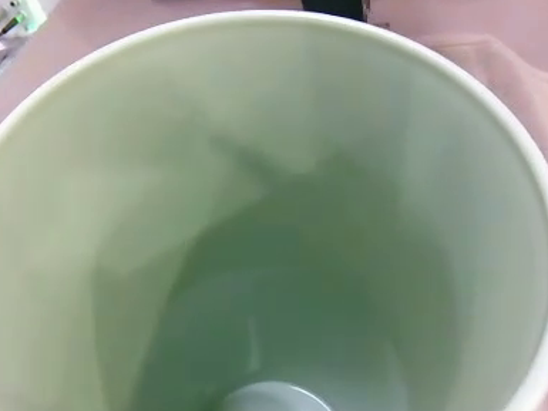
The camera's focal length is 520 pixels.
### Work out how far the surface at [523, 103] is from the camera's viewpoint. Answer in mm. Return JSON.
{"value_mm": 316}

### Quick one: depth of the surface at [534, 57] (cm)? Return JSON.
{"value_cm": 35.5}

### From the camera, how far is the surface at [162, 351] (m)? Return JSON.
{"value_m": 0.142}

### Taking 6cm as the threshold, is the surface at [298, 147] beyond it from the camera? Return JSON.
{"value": true}

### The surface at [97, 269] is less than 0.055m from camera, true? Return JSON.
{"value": false}

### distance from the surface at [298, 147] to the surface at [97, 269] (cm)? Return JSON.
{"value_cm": 5.5}

